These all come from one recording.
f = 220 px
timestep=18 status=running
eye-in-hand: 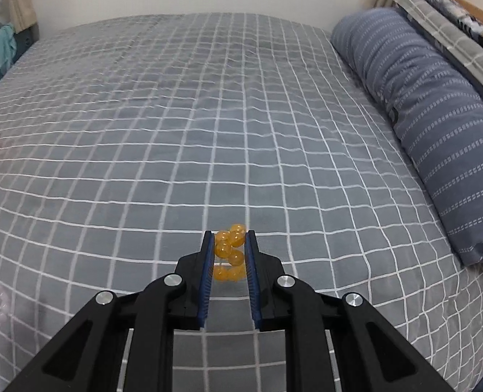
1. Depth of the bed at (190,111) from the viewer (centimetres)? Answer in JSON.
{"value_cm": 38.2}
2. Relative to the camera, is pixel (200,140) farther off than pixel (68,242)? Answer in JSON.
{"value": true}
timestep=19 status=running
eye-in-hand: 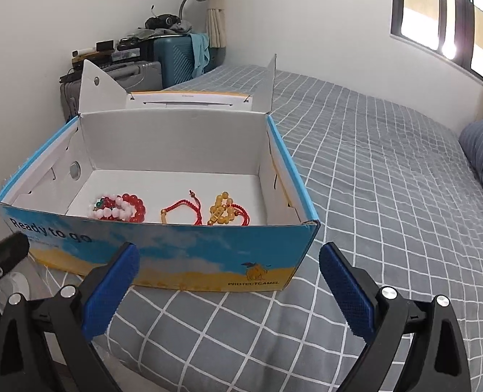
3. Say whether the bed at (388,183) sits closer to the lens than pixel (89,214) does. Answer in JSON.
{"value": false}
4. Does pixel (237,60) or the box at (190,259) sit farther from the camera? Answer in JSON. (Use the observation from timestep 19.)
{"value": "pixel (237,60)"}
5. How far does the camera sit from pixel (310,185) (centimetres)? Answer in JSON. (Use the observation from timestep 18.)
{"value_cm": 30.6}
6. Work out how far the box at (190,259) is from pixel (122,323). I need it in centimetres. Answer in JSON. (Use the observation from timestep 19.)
{"value_cm": 11.8}
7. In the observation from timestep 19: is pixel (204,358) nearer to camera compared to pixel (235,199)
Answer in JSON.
{"value": true}
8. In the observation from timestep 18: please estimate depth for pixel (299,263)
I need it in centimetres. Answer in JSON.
{"value_cm": 23.4}
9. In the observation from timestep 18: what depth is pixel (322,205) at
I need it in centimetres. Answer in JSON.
{"value_cm": 28.7}
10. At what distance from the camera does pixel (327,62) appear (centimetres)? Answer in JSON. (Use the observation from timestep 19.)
{"value_cm": 99.3}
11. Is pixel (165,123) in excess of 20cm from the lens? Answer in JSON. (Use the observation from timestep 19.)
{"value": true}
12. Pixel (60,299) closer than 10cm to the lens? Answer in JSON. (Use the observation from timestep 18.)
{"value": false}
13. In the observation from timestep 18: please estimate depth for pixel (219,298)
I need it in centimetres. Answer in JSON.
{"value_cm": 20.3}
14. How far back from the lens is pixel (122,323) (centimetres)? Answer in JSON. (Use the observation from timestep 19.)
{"value_cm": 18.6}
